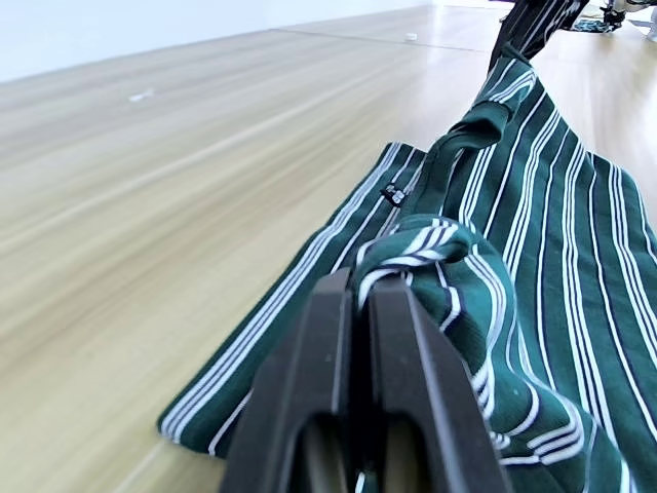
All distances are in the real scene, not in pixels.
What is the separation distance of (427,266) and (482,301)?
26mm

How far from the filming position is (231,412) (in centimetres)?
12.2

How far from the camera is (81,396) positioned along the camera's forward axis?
0.124m

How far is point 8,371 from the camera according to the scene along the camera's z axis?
131 mm

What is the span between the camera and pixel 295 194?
236 millimetres

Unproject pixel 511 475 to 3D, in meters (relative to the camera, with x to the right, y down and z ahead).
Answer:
(0.056, 0.067, 0.099)

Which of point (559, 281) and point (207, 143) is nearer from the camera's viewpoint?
point (559, 281)

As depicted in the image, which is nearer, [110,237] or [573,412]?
[573,412]

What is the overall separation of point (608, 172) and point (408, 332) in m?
0.270

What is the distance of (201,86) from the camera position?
42.5 centimetres

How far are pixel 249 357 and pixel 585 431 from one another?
129 mm

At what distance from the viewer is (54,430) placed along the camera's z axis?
11.4cm

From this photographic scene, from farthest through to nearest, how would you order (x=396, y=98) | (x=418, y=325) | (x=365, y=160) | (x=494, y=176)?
(x=396, y=98), (x=365, y=160), (x=494, y=176), (x=418, y=325)

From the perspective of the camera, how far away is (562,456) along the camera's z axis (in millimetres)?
98

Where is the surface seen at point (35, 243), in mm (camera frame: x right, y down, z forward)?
(-188, -12, 193)

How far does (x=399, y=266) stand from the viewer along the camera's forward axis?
8.5 centimetres

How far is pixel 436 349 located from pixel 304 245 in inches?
5.42

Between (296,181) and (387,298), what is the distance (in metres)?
0.200

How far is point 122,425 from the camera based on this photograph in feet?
0.383

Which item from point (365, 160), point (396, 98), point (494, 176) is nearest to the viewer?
point (494, 176)

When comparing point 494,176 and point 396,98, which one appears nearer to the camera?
point 494,176

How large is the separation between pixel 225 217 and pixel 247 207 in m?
0.018

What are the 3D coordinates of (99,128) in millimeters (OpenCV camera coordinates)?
(-241, -136, 315)
